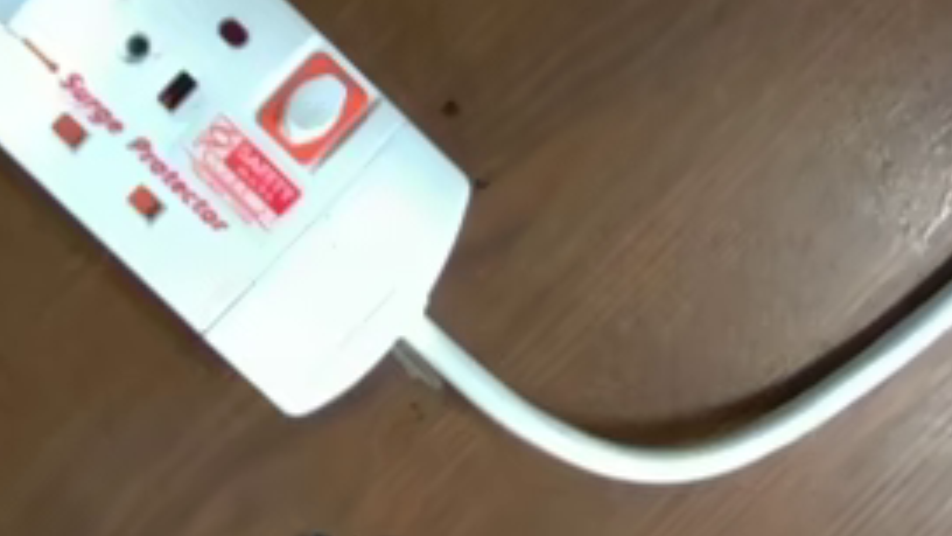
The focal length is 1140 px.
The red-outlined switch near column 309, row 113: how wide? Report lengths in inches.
0.8 in
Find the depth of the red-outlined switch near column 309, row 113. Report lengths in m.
0.246 m
